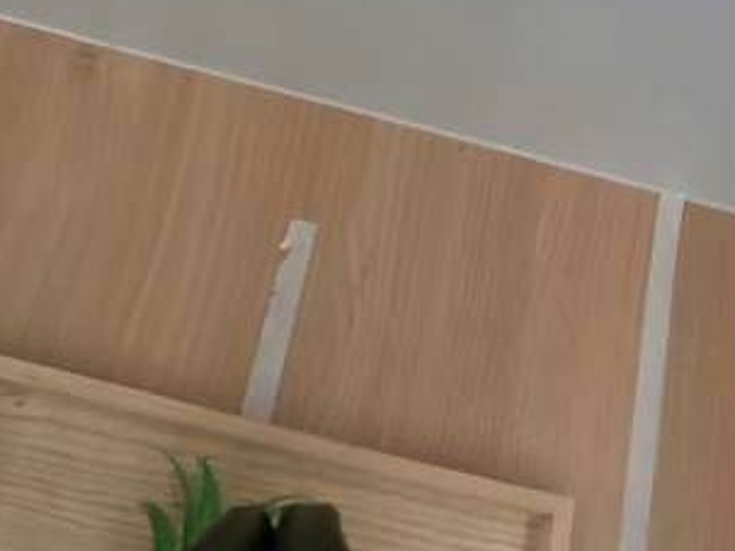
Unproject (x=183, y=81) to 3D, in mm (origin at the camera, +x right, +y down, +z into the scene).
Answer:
(-83, -87, 426)

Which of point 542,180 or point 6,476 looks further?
point 542,180

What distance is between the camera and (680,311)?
1.389 feet

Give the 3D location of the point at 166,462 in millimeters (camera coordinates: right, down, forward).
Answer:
(-78, 73, 366)

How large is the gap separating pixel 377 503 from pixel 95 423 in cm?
11.4

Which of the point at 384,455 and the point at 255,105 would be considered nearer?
the point at 384,455

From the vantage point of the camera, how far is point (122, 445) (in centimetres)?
36.6

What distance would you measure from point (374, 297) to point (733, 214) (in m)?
0.179

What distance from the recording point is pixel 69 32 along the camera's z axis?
424 millimetres

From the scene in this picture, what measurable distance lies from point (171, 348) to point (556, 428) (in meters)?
0.166

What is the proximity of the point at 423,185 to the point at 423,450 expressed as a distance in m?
0.119

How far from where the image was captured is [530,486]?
0.390 m

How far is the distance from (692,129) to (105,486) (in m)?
0.272

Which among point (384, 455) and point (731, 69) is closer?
point (731, 69)

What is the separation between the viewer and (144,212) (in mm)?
405

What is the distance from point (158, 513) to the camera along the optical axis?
0.358 metres

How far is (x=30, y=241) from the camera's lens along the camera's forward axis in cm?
39.4

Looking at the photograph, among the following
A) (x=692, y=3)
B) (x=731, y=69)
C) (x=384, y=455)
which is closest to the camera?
(x=692, y=3)

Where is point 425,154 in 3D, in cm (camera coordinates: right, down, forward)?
(2.7, -5.5, 43.1)

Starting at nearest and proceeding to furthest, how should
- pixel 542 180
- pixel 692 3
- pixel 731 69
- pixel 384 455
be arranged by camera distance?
pixel 692 3
pixel 731 69
pixel 384 455
pixel 542 180

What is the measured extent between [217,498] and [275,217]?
0.124 metres

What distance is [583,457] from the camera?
0.397 m

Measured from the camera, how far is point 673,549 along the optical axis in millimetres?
390
